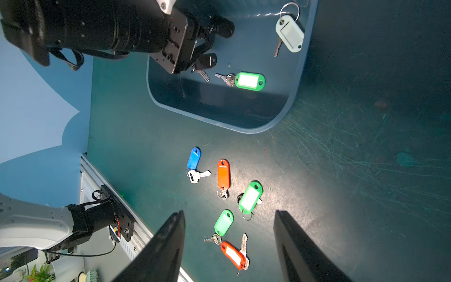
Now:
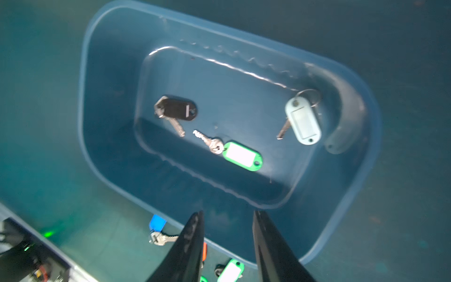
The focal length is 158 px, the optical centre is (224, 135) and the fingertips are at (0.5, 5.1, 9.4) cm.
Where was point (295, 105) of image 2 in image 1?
[282, 23]
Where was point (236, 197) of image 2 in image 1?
[250, 115]
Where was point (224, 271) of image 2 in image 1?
[244, 197]
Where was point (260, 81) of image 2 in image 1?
[256, 19]
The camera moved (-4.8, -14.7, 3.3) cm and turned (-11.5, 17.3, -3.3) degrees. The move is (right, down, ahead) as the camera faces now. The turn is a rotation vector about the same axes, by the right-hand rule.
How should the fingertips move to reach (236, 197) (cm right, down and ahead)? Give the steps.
In image 1: (250, 115)
Lens distortion: small
With the camera's turn undone = (250, 115) rotated by (11.5, -17.3, 3.3) degrees = (204, 82)
Parallax in y = 82 - 197 = -115 px
Pixels from centre = 82 - 135 = -53 px
Depth = (focal length * move down - pixels from centre * move ahead) / parallax = (158 * (-14.7) - (-53) * 3.3) / (-115) = (-2322.6 - (-174.9)) / (-115) = -2147.7 / (-115) = 18.7 cm
Right of the camera: about 1.4 cm
Down from the camera: about 6.8 cm
Offset = (right, down, depth) - fingertips = (1.4, 6.8, 18.7) - (0.5, 5.1, 9.4) = (0.9, 1.7, 9.3) cm
Would the fingertips close on that exact spot? no
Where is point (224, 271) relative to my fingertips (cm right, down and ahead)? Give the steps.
In image 1: (244, 197)
Lens distortion: small
With the camera's turn undone = (244, 197) rotated by (11.5, -17.3, 3.3) degrees = (193, 163)
Parallax in y = 163 - 271 = -108 px
Pixels from centre = 163 - 135 = 28 px
Depth = (focal length * move down - pixels from centre * move ahead) / parallax = (158 * (-14.7) - 28 * 3.3) / (-108) = (-2322.6 - 92.4) / (-108) = -2415 / (-108) = 22.4 cm
Right of the camera: about 0.0 cm
Down from the camera: about 18.0 cm
Offset = (right, down, depth) - fingertips = (0.0, 18.0, 22.4) - (0.5, 5.1, 9.4) = (-0.5, 12.9, 13.0) cm
Would the fingertips close on that exact spot? no
